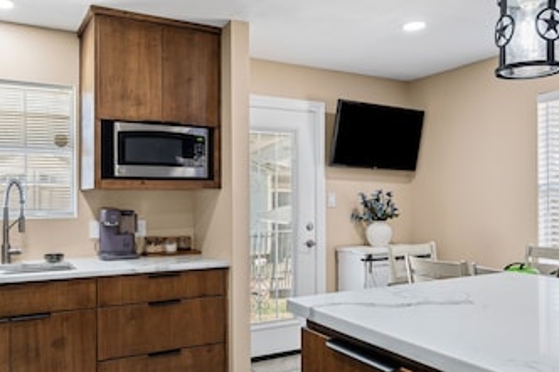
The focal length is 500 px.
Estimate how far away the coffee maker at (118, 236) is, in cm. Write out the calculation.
Edges: (118, 208), (118, 259)
Real span ≈ 33.4 cm
Span in pixels = 259 − 208 = 51 px
Depth = focal length × real span / span in pixels = 500 × 33.4 / 51 = 327.5 cm
